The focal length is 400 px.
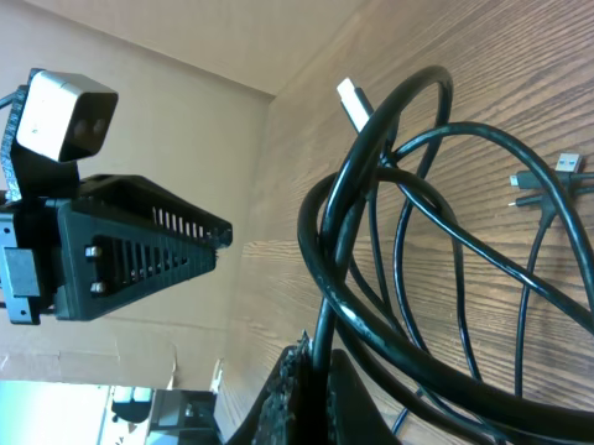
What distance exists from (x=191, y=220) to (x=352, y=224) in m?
0.192

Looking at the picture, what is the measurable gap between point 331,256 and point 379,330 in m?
0.020

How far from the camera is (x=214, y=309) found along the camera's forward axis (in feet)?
3.363

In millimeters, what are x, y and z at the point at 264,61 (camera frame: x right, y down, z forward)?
(-70, -352, 879)

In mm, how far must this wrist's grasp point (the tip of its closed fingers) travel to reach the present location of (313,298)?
488

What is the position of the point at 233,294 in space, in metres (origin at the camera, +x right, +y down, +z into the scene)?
(-0.161, 0.186, 1.046)

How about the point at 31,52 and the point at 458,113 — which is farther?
the point at 31,52

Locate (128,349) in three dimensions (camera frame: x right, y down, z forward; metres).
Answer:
(-0.385, 0.291, 0.947)

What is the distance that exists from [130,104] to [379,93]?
0.699 metres

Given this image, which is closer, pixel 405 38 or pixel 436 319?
pixel 436 319

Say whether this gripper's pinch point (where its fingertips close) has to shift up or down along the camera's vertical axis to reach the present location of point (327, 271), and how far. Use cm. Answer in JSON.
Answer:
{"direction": "up", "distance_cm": 2.4}

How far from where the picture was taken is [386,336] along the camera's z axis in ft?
0.246

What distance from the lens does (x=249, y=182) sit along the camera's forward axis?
1080 millimetres

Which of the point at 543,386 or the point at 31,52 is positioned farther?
the point at 31,52

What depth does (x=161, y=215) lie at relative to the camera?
266 mm

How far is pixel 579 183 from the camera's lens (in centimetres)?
23.6

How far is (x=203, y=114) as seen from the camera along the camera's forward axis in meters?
1.041

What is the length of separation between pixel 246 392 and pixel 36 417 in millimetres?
3218

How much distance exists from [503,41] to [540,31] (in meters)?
0.036

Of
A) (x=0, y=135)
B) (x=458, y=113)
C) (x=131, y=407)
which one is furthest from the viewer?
(x=131, y=407)

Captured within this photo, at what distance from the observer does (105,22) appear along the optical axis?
869 mm

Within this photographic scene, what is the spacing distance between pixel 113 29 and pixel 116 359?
2.393 feet

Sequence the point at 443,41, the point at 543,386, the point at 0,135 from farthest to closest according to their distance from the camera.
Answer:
the point at 0,135, the point at 443,41, the point at 543,386

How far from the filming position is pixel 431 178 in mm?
379

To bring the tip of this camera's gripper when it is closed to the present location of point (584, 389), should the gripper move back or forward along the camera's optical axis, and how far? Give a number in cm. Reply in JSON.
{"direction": "forward", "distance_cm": 11.8}

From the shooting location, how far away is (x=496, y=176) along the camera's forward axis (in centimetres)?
30.2

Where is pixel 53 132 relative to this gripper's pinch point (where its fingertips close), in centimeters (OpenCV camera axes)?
(-13.2, -8.1, 12.0)
